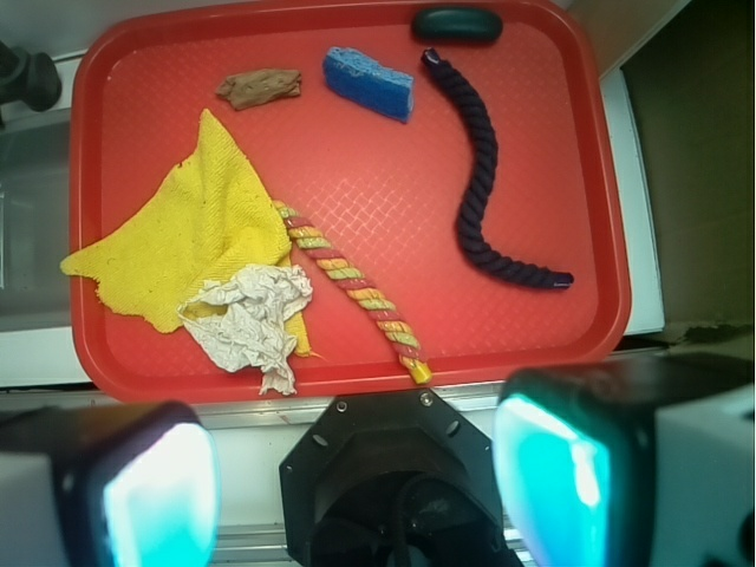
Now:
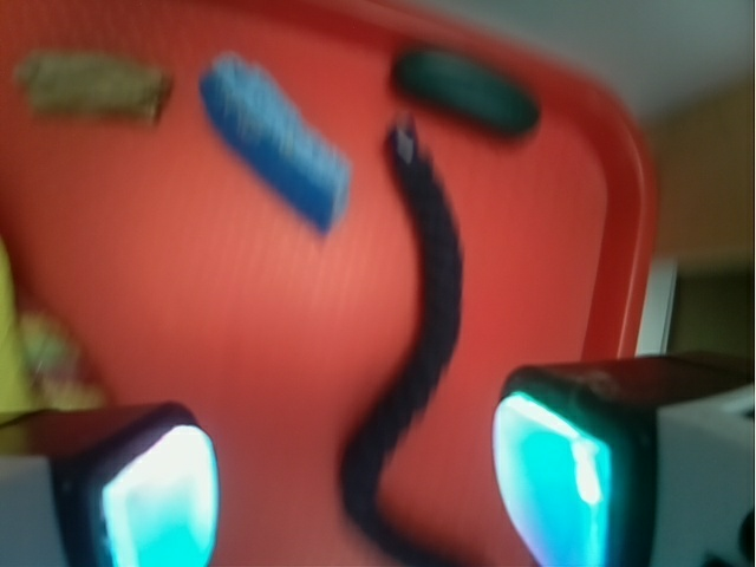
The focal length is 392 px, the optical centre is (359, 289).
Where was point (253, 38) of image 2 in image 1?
[339, 38]
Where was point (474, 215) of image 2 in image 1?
[484, 88]
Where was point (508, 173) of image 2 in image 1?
[495, 60]
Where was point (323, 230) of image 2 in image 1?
[407, 121]
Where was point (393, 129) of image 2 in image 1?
[425, 58]
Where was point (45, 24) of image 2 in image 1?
[228, 63]
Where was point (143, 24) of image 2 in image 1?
[281, 49]
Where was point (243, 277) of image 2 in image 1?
[376, 155]
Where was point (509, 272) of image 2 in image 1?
[515, 111]
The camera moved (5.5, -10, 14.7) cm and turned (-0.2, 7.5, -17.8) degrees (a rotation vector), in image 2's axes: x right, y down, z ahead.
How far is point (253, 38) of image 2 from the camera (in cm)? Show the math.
Match in image 1: (339, 38)
Lens distortion: too large to triangulate
Depth ≈ 16.8 cm
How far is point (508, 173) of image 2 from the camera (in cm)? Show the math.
Match in image 1: (495, 60)
Lens distortion: too large to triangulate
Depth ≈ 18.7 cm
